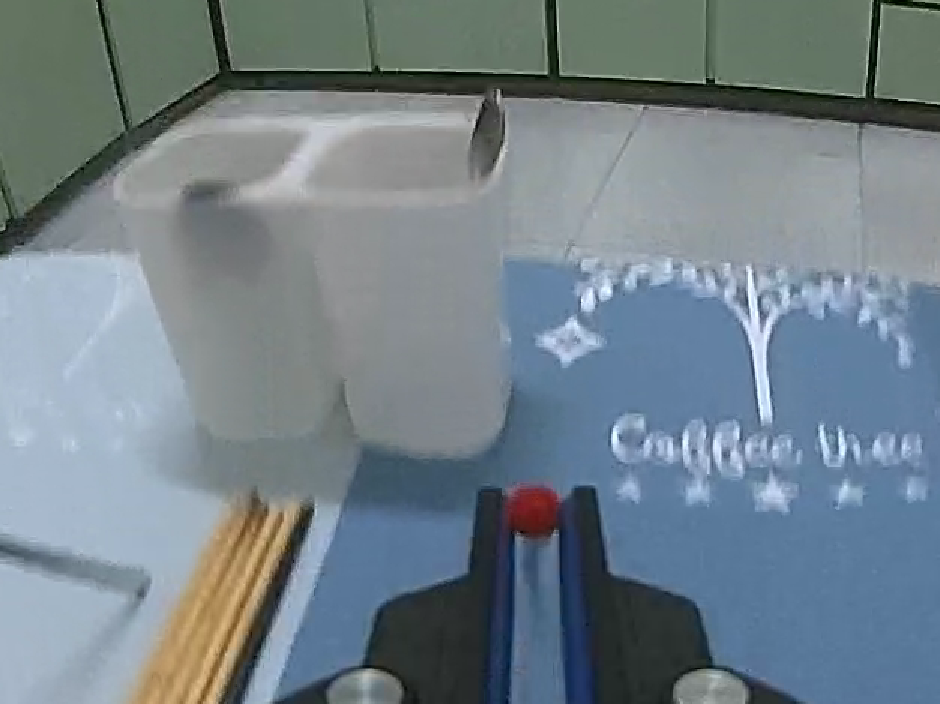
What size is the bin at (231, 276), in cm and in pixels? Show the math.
Actual span ≈ 13.9 cm
Edges: (209, 123), (242, 440)
Span in the image = √((242 - 209)² + (440 - 123)²) = 319 px
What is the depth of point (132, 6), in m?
1.985
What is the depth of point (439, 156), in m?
0.371
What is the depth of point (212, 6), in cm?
229.3
